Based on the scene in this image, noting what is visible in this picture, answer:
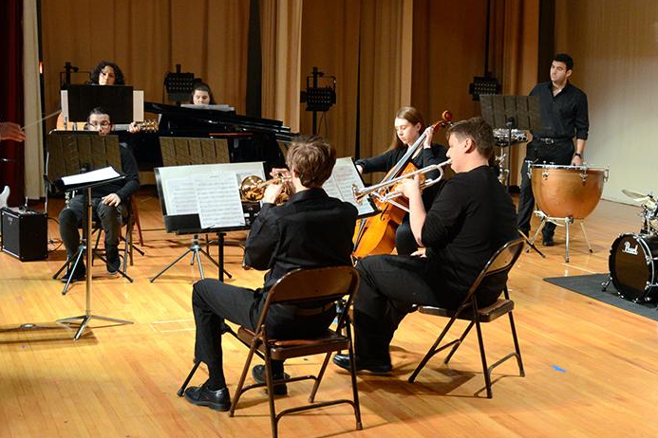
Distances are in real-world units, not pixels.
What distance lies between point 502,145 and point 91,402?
499 cm

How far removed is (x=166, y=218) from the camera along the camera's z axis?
490 centimetres

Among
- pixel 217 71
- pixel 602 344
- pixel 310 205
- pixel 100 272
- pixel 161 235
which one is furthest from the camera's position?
pixel 217 71

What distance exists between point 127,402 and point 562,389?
2.02 metres

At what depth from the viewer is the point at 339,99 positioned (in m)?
12.5

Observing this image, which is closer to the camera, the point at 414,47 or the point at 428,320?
the point at 428,320

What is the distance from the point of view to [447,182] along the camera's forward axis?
4.10 metres

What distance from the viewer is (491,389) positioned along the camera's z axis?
4.22 metres

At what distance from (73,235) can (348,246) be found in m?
3.19

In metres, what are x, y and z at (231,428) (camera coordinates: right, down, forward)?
(-0.40, 0.86, 3.70)

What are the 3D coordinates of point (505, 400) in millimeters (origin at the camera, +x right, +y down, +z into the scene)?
(812, 836, 4109)

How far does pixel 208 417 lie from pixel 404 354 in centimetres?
132

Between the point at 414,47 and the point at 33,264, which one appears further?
the point at 414,47

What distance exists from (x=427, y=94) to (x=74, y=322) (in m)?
8.87

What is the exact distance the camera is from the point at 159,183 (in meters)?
4.89

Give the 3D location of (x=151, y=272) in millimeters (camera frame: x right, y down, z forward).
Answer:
(-1299, 392, 6593)

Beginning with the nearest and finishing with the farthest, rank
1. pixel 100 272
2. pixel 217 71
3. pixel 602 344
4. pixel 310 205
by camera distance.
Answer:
pixel 310 205, pixel 602 344, pixel 100 272, pixel 217 71

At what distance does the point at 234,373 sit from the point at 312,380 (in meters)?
0.41

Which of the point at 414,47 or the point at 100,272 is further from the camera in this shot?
the point at 414,47

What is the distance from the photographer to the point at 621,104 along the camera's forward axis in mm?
11352

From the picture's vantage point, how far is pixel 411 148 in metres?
5.45

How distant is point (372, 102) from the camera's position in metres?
12.6

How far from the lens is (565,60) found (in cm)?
779
